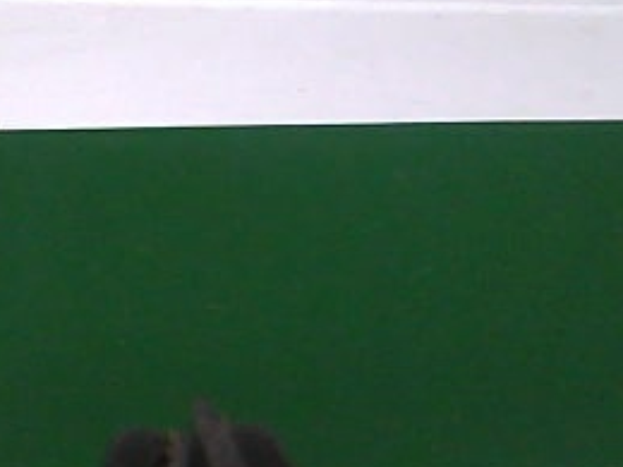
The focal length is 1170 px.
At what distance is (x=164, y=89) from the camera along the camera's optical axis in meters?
0.529

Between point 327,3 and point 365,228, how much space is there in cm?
23.0

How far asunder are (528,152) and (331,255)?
3.54 inches

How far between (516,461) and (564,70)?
285 mm

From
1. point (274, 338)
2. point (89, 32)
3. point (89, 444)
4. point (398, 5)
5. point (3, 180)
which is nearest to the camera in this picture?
point (89, 444)

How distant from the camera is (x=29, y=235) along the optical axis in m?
0.368

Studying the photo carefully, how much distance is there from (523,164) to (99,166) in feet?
0.482

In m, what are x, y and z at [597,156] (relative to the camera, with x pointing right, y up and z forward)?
(0.099, 0.027, 0.426)

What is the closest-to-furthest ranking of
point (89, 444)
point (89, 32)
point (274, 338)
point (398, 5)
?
point (89, 444) < point (274, 338) < point (89, 32) < point (398, 5)

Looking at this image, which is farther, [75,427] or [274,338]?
[274,338]

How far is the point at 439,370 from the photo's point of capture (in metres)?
0.352

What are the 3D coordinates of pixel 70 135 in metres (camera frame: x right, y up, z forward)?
(-0.083, 0.034, 0.401)

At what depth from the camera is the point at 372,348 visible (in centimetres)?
35.4

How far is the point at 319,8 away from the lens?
58.4 centimetres

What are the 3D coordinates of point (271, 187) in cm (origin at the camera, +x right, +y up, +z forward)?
(-1.3, 1.5, 39.6)

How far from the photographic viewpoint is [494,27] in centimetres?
59.1

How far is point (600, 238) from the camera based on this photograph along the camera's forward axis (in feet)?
1.308

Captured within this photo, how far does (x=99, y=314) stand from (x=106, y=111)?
18.4 centimetres

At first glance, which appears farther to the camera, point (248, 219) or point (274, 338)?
point (248, 219)

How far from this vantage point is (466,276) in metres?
0.380

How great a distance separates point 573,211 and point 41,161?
18.0 centimetres

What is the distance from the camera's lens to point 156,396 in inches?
13.09
